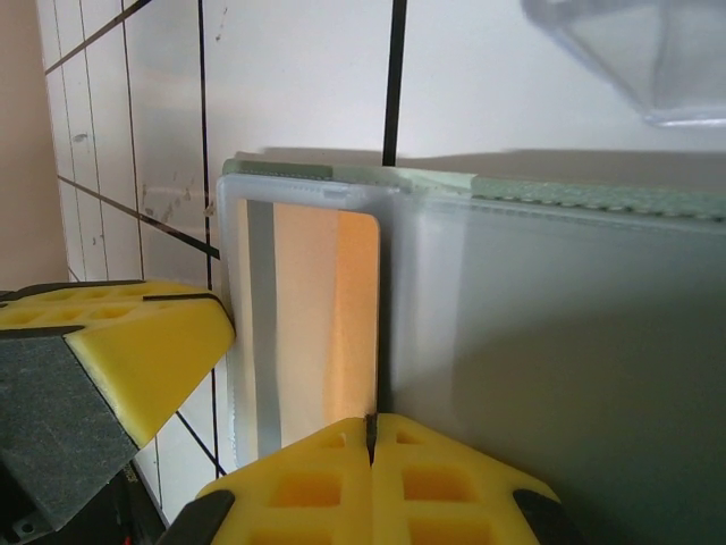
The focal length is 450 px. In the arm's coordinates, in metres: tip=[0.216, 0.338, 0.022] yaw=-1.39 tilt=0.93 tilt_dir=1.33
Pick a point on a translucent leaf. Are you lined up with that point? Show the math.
Translucent leaf: pixel (545, 375)
Going straight down, the gripper lands at: (409, 427)
Offset right in the picture ≈ 0.036 m
Offset up in the picture ≈ 0.023 m
Picture right, in the arm's axes = (cos(yaw), sin(yaw)) = (cos(-1.39), sin(-1.39)) = (0.180, -0.984)
Picture up, in the arm's axes = (-sin(yaw), cos(yaw)) = (0.984, 0.180)
Move = offset right * picture right + offset up * picture up = 0.036 * (0.180, -0.984) + 0.023 * (0.984, 0.180) = (0.029, -0.031) m
Goal = tip + move = (0.216, 0.338) + (0.029, -0.031) = (0.245, 0.307) m
Distance to move = sqrt(0.029^2 + (-0.031)^2) = 0.042 m
Lined up (within 0.02 m)? 0.042 >= 0.02, so no
